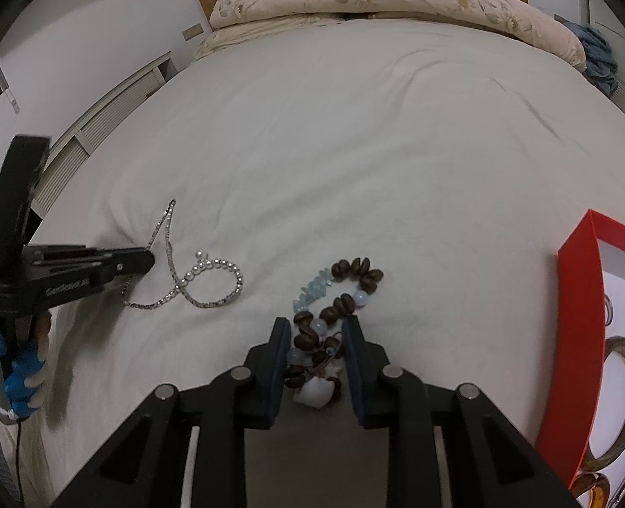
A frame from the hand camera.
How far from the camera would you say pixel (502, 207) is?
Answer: It's roughly 12.4 cm from the lens.
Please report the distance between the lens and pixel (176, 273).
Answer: Estimated at 15.2 cm.
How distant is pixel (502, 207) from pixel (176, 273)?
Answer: Just about 21.3 cm.
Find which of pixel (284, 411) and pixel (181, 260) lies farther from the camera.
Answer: Pixel (181, 260) is farther.
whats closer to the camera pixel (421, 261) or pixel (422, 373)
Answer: Pixel (422, 373) is closer to the camera.
